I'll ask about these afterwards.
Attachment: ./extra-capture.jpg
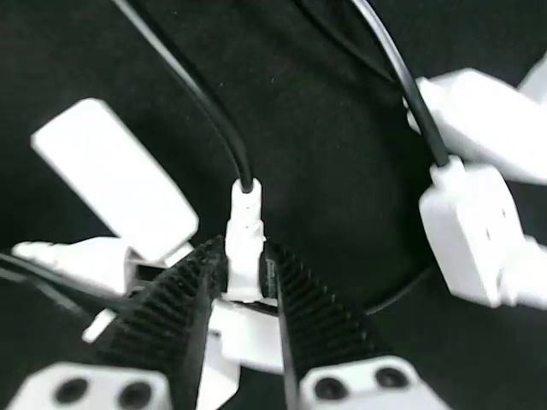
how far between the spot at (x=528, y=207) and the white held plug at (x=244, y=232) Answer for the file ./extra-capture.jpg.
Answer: I'd say 13.2 centimeters.
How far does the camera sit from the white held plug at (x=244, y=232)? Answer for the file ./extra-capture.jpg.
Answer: 12.7 centimeters or so.
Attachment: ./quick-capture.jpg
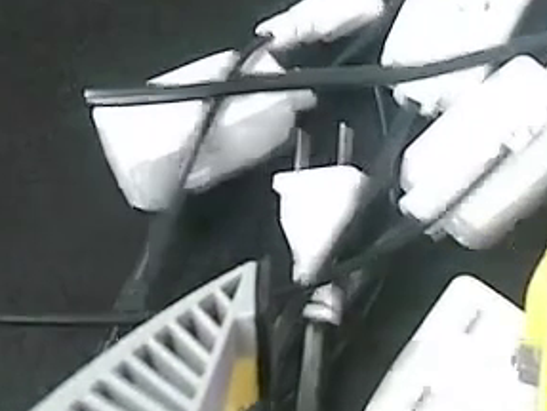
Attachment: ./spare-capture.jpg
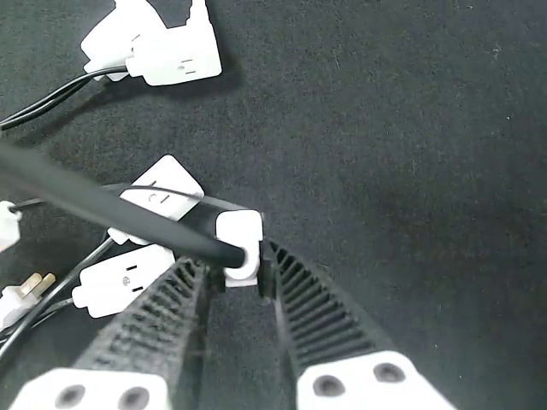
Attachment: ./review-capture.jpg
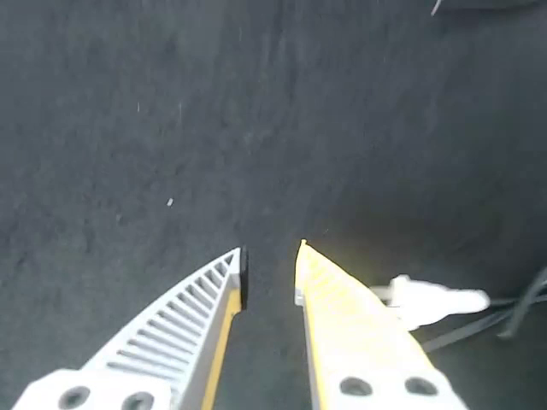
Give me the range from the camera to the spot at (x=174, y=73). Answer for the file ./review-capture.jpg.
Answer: Looks like 19.5 centimeters.
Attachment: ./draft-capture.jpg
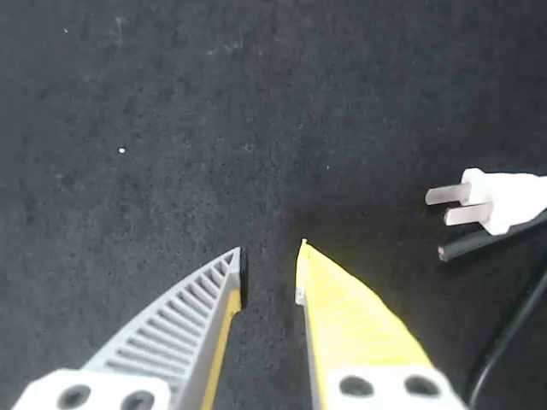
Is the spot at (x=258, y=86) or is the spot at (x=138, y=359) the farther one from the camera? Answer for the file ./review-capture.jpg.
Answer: Looks like the spot at (x=258, y=86).
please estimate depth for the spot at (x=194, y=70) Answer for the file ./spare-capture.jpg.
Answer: Maybe 24.0 centimeters.
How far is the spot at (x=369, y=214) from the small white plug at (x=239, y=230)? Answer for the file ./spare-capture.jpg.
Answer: I'd say 12.1 centimeters.
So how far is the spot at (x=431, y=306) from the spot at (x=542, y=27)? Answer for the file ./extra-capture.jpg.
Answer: Approximately 12.5 centimeters.
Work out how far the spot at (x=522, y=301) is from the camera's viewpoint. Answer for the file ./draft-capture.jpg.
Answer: The spot at (x=522, y=301) sits about 14.1 centimeters away.
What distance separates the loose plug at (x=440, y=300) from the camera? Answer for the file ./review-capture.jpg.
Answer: Estimated at 18.0 centimeters.
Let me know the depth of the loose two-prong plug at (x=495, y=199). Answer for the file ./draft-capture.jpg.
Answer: Around 12.3 centimeters.
